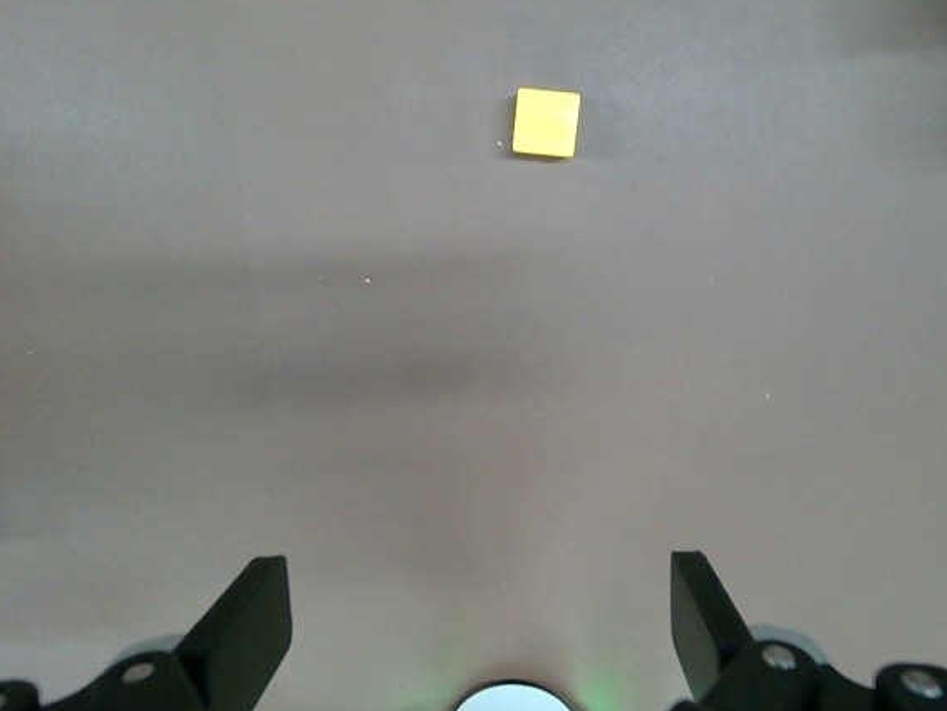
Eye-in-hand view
distance, fingertips to the yellow block = 16.4 inches
